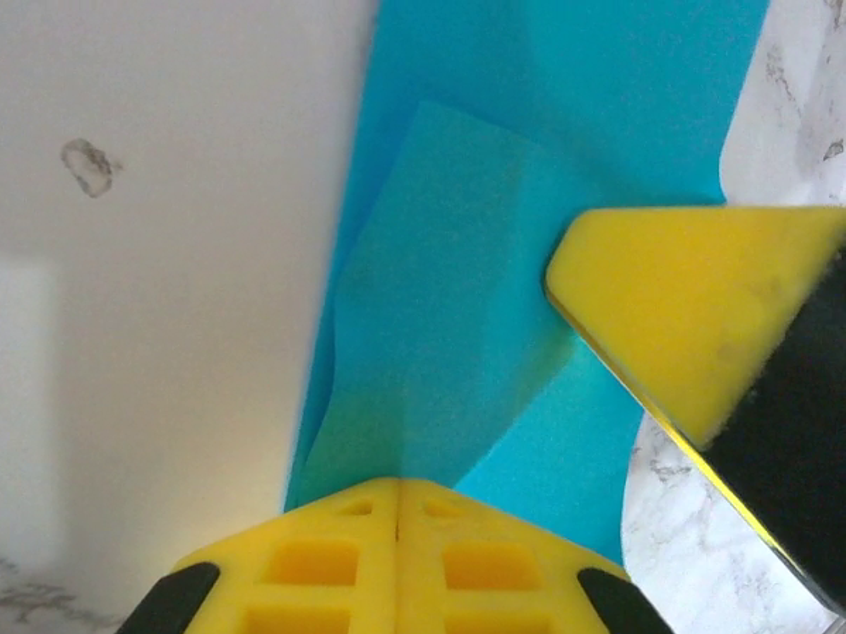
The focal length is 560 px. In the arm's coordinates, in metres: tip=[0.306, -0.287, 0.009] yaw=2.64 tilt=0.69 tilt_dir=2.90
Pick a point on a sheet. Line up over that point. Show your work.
Sheet: at (507, 281)
Going straight down, the gripper lands at: (397, 508)
Gap right in the image ≈ 0.022 m
Gap up in the image ≈ 0.037 m
Image right, in the arm's axes = (cos(yaw), sin(yaw)) = (cos(2.64), sin(2.64)) = (-0.877, 0.481)
Image up, in the arm's axes = (-sin(yaw), cos(yaw)) = (-0.481, -0.877)
Move = gap right × image right + gap up × image up = 0.022 × (-0.877, 0.481) + 0.037 × (-0.481, -0.877) = (-0.037, -0.022) m
Goal = tip + move = (0.306, -0.287) + (-0.037, -0.022) = (0.269, -0.309) m
Distance to move = √((-0.037)² + (-0.022)²) = 0.043 m
Already lined up (within 0.02 m)? 0.043 ≥ 0.02, so no
